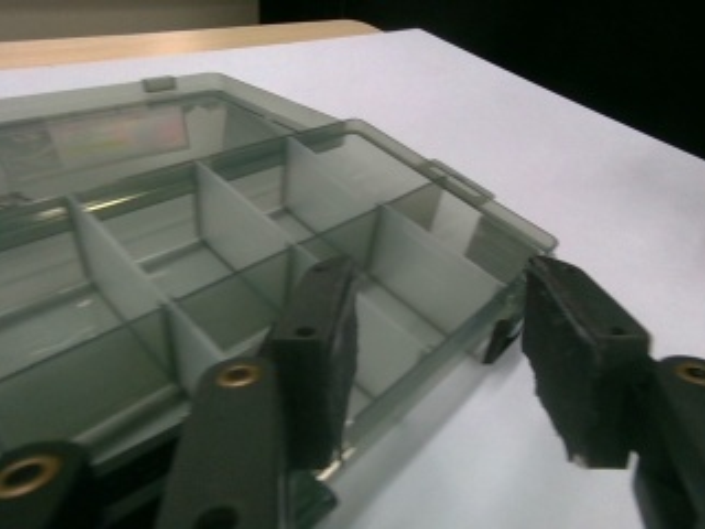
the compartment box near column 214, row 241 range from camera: 8.6 inches
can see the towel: no
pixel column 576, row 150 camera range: 15.1 inches
